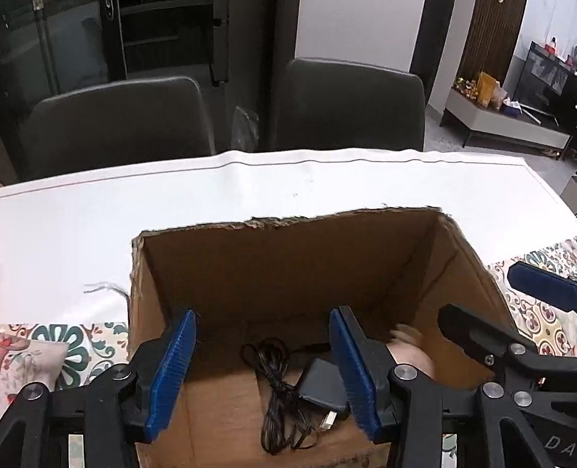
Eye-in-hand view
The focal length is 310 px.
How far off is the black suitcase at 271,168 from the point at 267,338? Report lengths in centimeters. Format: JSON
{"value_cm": null}
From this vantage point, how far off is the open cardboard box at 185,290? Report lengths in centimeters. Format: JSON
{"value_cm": 23.0}
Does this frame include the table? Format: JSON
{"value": true}
